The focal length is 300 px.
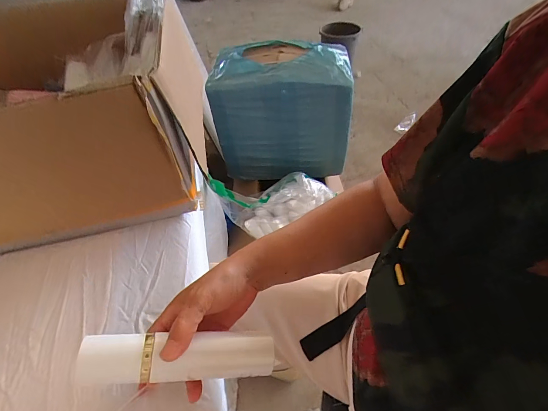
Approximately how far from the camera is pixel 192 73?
611 mm

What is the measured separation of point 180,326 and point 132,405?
9.4 centimetres

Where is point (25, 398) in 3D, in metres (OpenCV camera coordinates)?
(-0.261, 0.203, 0.320)

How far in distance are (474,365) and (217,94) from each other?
85.1cm

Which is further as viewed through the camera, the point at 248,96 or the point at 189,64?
the point at 248,96

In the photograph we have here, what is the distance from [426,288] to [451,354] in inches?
1.79

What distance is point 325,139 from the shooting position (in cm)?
99.8

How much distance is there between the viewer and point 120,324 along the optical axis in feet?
1.203

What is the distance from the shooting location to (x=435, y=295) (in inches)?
8.85

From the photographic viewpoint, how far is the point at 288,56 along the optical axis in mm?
945

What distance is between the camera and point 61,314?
0.370 meters

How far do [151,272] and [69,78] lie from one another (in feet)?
1.201

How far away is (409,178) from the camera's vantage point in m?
0.297

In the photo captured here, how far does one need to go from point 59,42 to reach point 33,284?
1.415 feet

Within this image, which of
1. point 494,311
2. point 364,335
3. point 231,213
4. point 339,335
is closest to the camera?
point 494,311

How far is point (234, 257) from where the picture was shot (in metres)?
0.335

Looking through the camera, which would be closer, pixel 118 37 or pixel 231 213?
pixel 118 37

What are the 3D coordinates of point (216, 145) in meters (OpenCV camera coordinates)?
(-0.200, -0.209, 1.053)

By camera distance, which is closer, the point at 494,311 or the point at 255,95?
the point at 494,311

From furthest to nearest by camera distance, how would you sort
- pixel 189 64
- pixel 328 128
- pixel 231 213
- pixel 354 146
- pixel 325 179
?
1. pixel 354 146
2. pixel 325 179
3. pixel 328 128
4. pixel 231 213
5. pixel 189 64

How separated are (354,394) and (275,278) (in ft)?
0.522

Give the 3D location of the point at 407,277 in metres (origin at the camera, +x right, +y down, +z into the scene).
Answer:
(0.106, 0.057, 0.241)

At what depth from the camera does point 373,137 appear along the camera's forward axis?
1668 mm
